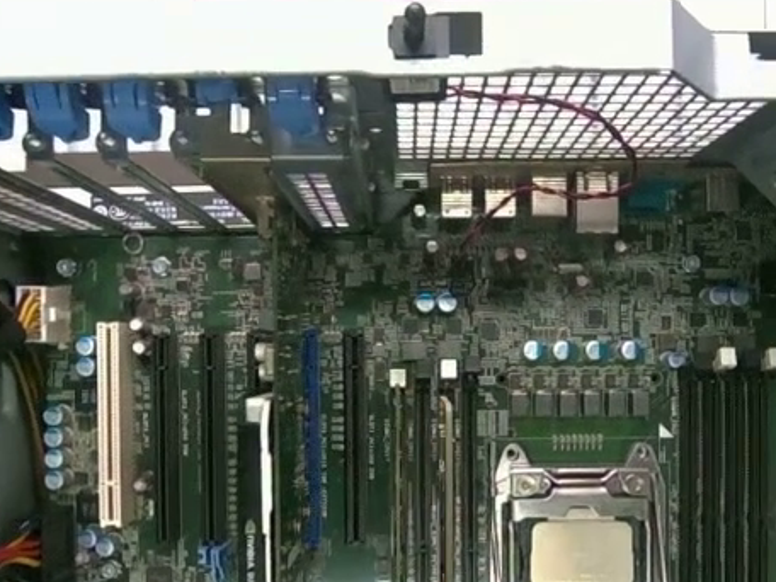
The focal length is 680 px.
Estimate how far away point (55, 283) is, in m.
0.292
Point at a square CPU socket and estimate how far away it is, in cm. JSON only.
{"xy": [582, 569], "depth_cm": 28.5}
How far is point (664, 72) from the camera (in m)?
0.142
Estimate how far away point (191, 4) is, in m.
0.140
